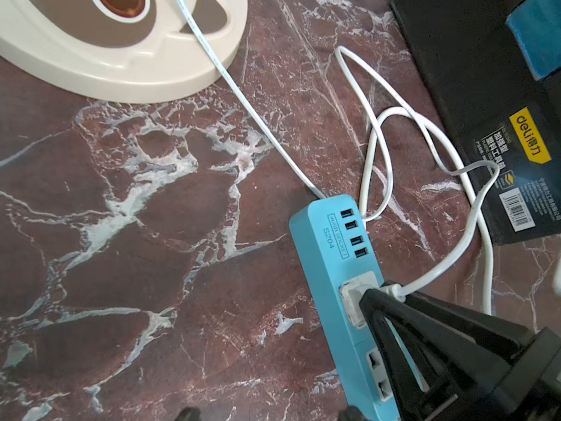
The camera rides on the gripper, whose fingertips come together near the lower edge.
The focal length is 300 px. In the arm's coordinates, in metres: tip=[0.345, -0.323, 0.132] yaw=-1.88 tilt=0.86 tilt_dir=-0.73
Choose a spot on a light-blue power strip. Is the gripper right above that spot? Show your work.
Light-blue power strip: pixel (327, 227)
Spot straight below the gripper: (193, 382)
Gap right in the picture ≈ 0.088 m
Gap up in the picture ≈ 0.100 m
Picture right, in the arm's axes = (cos(yaw), sin(yaw)) = (cos(-1.88), sin(-1.88)) = (-0.304, -0.953)
Picture up, in the arm's axes = (-sin(yaw), cos(yaw)) = (0.953, -0.304)
Move = gap right · picture right + gap up · picture up = 0.088 · (-0.304, -0.953) + 0.100 · (0.953, -0.304) = (0.069, -0.114) m
Target = tip + move = (0.345, -0.323) + (0.069, -0.114) = (0.414, -0.437) m
Distance to move = √(0.069² + (-0.114)²) = 0.133 m
Lined up (within 0.02 m)? 0.133 ≥ 0.02, so no
